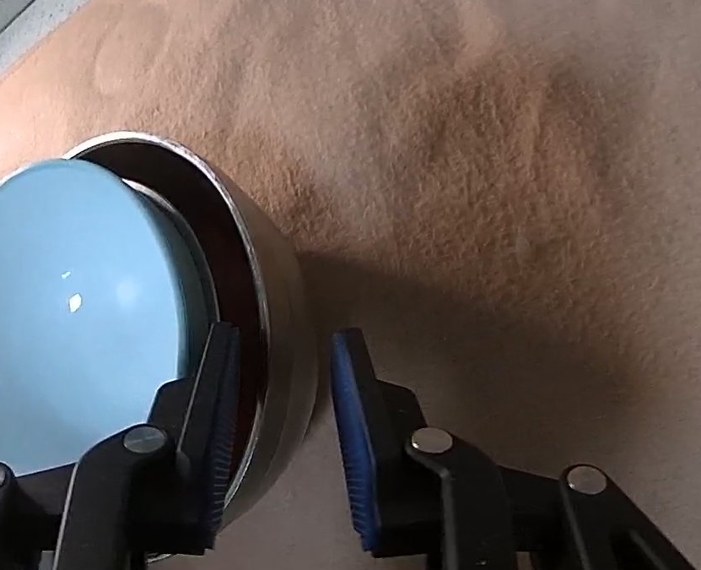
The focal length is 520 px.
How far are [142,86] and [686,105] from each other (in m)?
0.263

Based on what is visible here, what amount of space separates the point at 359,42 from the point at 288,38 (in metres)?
0.038

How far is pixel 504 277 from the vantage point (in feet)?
0.571

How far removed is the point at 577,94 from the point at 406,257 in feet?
0.289

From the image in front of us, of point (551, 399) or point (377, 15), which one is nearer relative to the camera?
point (551, 399)

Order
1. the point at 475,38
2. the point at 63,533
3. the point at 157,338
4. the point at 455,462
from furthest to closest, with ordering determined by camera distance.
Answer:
the point at 475,38, the point at 157,338, the point at 455,462, the point at 63,533

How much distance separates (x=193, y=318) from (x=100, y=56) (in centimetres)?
24.4

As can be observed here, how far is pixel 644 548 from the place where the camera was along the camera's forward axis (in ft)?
0.194

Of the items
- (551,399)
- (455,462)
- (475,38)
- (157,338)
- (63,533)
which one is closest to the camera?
(63,533)

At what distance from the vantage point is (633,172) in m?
0.159

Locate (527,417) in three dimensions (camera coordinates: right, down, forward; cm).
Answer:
(6.0, 4.6, 16.5)

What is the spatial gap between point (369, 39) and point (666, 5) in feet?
0.421

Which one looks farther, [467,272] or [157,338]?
[467,272]

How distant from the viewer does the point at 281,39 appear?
0.726 ft

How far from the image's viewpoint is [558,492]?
74 mm

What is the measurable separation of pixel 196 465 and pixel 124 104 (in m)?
0.242

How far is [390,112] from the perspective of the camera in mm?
196

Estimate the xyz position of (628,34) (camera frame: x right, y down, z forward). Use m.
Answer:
(0.110, -0.089, 0.161)

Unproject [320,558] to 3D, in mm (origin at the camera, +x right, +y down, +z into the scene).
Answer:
(-8, 109, 186)

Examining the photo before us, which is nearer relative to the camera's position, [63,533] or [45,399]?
[63,533]

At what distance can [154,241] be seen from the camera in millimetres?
124

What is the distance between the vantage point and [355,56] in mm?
205

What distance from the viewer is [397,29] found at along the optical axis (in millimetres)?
199
